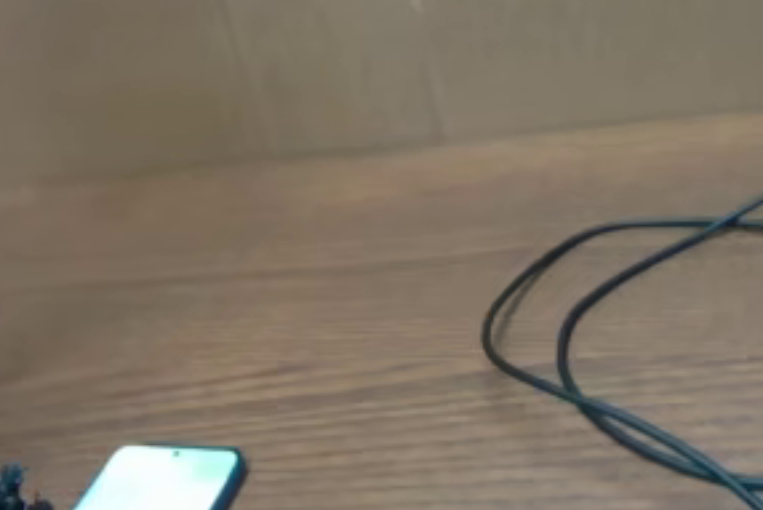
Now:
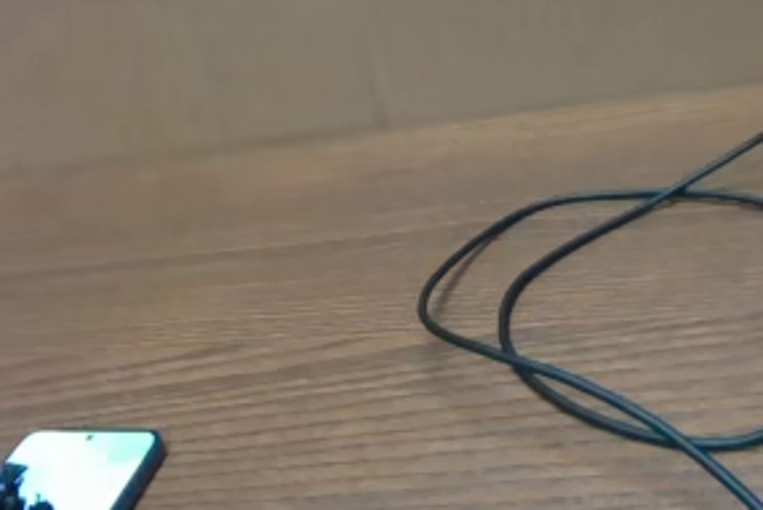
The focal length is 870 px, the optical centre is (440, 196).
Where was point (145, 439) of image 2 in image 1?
[228, 457]
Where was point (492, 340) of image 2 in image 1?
[550, 370]
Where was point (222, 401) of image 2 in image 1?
[297, 421]
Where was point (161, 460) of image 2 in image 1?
[243, 478]
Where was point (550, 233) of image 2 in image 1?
[606, 261]
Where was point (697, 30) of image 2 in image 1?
[750, 54]
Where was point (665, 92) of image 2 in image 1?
[716, 112]
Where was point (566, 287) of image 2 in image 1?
[621, 317]
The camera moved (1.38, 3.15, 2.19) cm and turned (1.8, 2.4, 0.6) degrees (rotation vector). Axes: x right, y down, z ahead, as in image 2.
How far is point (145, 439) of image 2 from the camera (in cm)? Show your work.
Match in image 1: (228, 457)
Lens distortion: small
With the camera's turn undone = (228, 457) rotated by (-1.8, -2.4, -0.6) degrees = (190, 493)
Shift in y = 493 - 439 = 54 px
Pixels from centre = 493 - 196 = 297 px
Depth = (focal length * move down - pixels from centre * move ahead) / shift = (870 * 3.15 - 297 * 2.19) / 54 = (2740.5 - 650.43) / 54 = 2090.07 / 54 = 38.7 cm
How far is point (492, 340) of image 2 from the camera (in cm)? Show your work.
Match in image 1: (550, 370)
Lens distortion: small
With the camera's turn undone = (550, 370) rotated by (-1.8, -2.4, -0.6) degrees = (516, 397)
Shift in y = 397 - 340 = 57 px
Pixels from centre = 397 - 196 = 201 px
Depth = (focal length * move down - pixels from centre * move ahead) / shift = (870 * 3.15 - 201 * 2.19) / 57 = (2740.5 - 440.19) / 57 = 2300.31 / 57 = 40.4 cm
